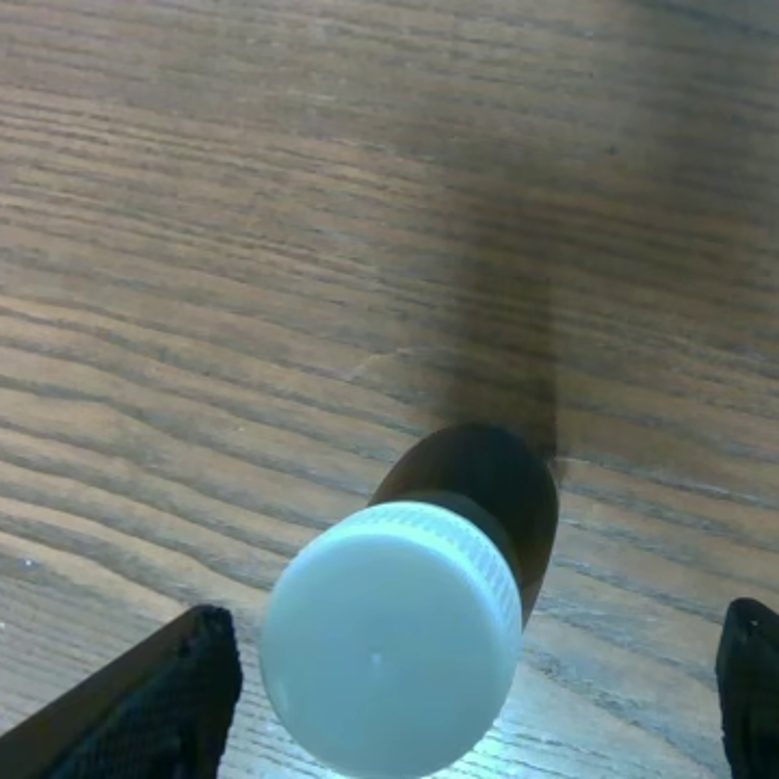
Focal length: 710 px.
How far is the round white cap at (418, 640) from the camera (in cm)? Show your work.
Real span ~ 2.9 cm
Edges: (260, 640), (520, 640)
Span in the image = 520 - 260 = 260 px
Depth = focal length * real span / span in the image = 710 * 2.9 / 260 = 7.9 cm
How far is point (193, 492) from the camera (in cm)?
20.1
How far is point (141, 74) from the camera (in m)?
0.21
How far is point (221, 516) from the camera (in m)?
0.20
